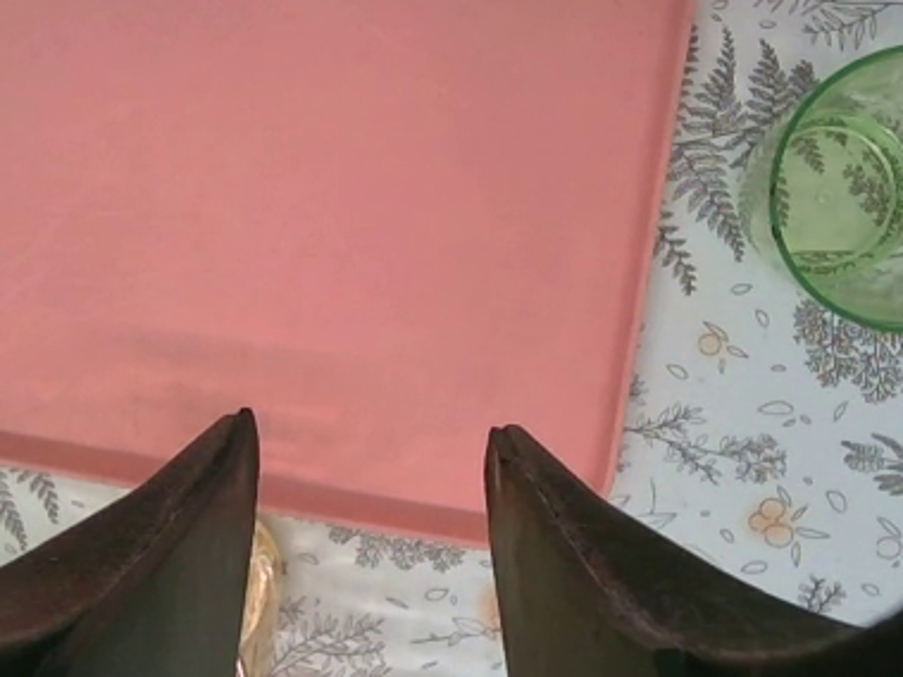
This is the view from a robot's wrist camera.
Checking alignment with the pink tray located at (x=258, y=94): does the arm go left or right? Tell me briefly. Left, no doubt.
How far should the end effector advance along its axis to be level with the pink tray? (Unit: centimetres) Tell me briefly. Looks like 19.3 cm.
